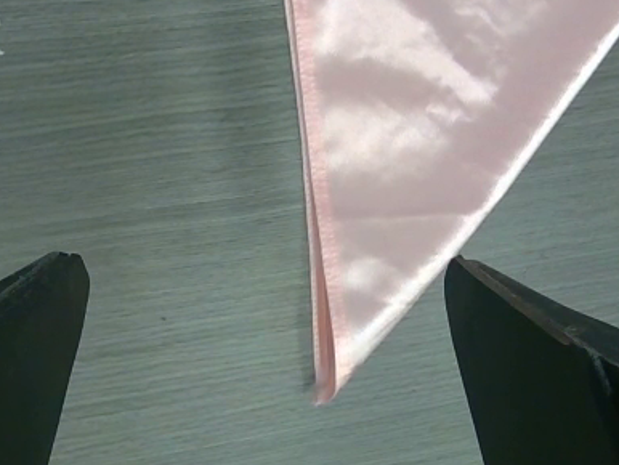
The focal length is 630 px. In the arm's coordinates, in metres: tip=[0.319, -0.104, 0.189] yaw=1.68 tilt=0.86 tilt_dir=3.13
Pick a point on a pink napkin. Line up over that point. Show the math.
Pink napkin: pixel (446, 29)
Where the gripper would land: (222, 220)
Error right in the picture ≈ 0.118 m
Error up in the picture ≈ 0.100 m
Picture right, in the arm's axes = (cos(yaw), sin(yaw)) = (cos(1.68), sin(1.68)) = (-0.109, 0.994)
Picture up, in the arm's axes = (-sin(yaw), cos(yaw)) = (-0.994, -0.109)
Move = error right · picture right + error up · picture up = 0.118 · (-0.109, 0.994) + 0.100 · (-0.994, -0.109) = (-0.112, 0.106) m
Goal = tip + move = (0.319, -0.104) + (-0.112, 0.106) = (0.207, 0.002) m
Length of the move = √((-0.112)² + 0.106²) = 0.154 m
Lined up to begin with (within 0.02 m)? 0.154 ≥ 0.02, so no
